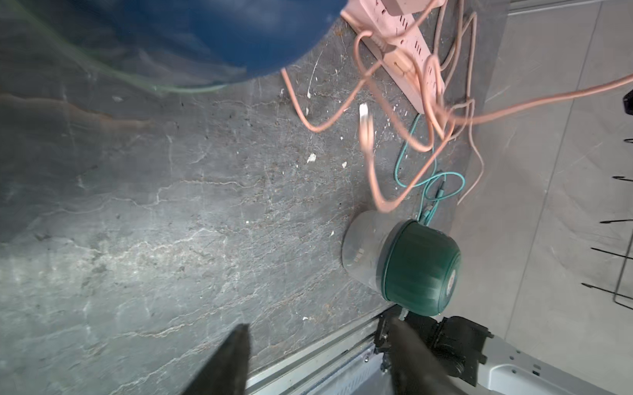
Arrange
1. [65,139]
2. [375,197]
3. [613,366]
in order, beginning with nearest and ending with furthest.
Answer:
[65,139] < [375,197] < [613,366]

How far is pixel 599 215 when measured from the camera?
575 millimetres

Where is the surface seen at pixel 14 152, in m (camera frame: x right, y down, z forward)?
(-0.120, -0.017, 0.104)

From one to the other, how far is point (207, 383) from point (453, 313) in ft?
2.80

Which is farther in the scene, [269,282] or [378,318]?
[378,318]

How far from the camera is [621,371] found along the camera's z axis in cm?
54.4

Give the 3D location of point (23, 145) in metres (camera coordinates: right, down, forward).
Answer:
(-0.118, -0.020, 0.105)

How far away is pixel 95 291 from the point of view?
0.14 metres

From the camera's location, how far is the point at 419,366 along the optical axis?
0.07 meters

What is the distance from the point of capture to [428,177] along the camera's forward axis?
46.5 cm

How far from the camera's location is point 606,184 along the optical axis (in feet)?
1.88

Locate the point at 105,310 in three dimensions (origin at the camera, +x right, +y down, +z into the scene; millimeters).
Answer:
(-113, 56, 140)

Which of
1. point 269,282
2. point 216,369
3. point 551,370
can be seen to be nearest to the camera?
point 216,369

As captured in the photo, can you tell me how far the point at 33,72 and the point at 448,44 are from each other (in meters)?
0.47

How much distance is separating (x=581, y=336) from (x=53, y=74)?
92.7 cm

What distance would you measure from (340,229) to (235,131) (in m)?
0.16

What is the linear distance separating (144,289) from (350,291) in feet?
0.82

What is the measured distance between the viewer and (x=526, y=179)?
665 mm

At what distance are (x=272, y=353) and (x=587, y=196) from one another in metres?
0.77

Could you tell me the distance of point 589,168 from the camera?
1.940 feet

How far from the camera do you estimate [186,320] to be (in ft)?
0.58

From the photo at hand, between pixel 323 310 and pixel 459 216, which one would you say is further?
pixel 459 216

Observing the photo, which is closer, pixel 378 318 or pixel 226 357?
pixel 226 357
